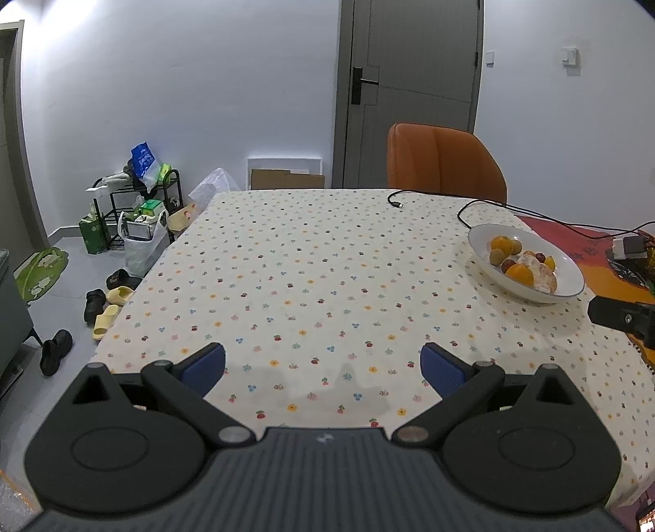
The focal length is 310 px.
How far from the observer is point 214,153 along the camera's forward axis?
1.723 metres

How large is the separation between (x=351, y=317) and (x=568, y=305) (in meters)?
0.340

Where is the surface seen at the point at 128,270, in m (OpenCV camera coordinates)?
(-1.230, -0.020, 1.628)

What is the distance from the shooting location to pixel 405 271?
1.334 feet

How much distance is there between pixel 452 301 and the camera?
0.354m

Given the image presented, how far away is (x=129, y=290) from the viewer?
1.447m

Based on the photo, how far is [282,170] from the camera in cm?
176.7

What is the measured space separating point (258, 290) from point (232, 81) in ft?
5.509

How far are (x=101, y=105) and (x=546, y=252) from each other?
2.436 metres

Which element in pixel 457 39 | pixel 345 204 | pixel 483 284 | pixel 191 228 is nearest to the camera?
pixel 483 284

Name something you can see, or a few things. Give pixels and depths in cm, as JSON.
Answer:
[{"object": "orange padded chair", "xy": [444, 164], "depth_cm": 84.1}, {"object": "grey door", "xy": [414, 90], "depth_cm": 154.2}]

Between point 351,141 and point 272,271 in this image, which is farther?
point 351,141

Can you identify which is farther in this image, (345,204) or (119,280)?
(119,280)

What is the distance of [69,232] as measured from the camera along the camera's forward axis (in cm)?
193.1

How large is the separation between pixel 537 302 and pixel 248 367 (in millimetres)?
366

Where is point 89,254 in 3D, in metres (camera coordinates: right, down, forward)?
(-1.777, -0.142, 1.799)

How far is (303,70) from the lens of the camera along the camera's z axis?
58.25 inches

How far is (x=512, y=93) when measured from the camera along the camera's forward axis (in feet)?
3.874
